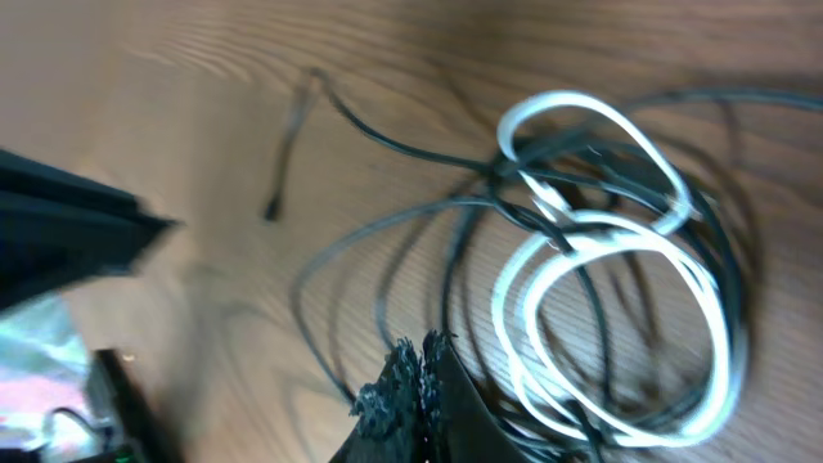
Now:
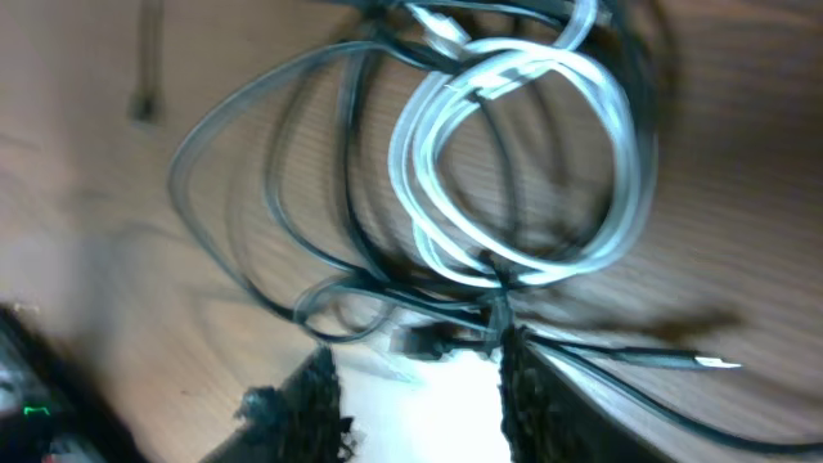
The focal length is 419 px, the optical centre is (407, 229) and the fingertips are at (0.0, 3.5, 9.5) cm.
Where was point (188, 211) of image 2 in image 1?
[300, 309]
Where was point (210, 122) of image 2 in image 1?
[339, 242]
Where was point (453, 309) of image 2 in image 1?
[539, 448]
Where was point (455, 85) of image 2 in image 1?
[557, 246]
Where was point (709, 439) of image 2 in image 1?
out of view
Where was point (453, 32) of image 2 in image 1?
[557, 201]
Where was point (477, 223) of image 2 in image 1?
[570, 371]
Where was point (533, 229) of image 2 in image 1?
[622, 383]
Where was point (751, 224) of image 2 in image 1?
out of view
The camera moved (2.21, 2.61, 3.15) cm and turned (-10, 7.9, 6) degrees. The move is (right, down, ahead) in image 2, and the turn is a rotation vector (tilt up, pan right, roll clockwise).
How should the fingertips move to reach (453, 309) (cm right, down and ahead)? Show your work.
In image 1: (539, 448)
Lens distortion: small, but the point shifts too little to triangulate reliably
Depth ≈ 19.2 cm
Right of the camera = (x - centre x) × depth / focal length = (453 - 407) × 19.2 / 419 = 2.1 cm
Down from the camera = (y - centre y) × depth / focal length = (309 - 229) × 19.2 / 419 = 3.7 cm
Offset = (right, down, depth) - fingertips = (2.1, 3.7, 19.2) - (0.0, 3.5, 9.5) = (2.1, 0.2, 9.7) cm
Between the fingers? no
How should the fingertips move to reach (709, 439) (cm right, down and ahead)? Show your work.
In image 1: out of view, so can't triangulate
Depth ≈ 14.6 cm
Right of the camera ≈ 10.7 cm
Down from the camera ≈ 7.4 cm
Offset = (right, down, depth) - fingertips = (10.7, 7.4, 14.6) - (0.0, 3.5, 9.5) = (10.7, 3.9, 5.1) cm
Between the fingers? no
